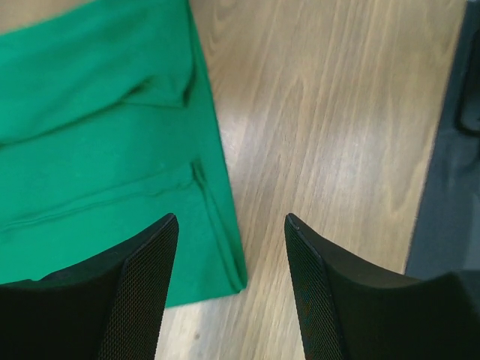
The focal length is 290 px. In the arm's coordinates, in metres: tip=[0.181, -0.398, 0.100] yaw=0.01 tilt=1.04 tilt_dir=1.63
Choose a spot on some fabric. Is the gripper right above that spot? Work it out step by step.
Fabric: pixel (110, 145)
Spot straight below the gripper: (243, 220)
Error right in the picture ≈ -0.110 m
Error up in the picture ≈ 0.062 m
Picture right, in the arm's axes = (cos(yaw), sin(yaw)) = (cos(0.01), sin(0.01)) = (1.000, 0.010)
Picture up, in the arm's axes = (-sin(yaw), cos(yaw)) = (-0.010, 1.000)
Move = error right × picture right + error up × picture up = -0.110 × (1.000, 0.010) + 0.062 × (-0.010, 1.000) = (-0.111, 0.061) m
Goal = tip + move = (0.181, -0.398) + (-0.111, 0.061) = (0.070, -0.337) m
Length of the move = √((-0.111)² + 0.061²) = 0.127 m
Lined up (within 0.02 m)? 0.127 ≥ 0.02, so no
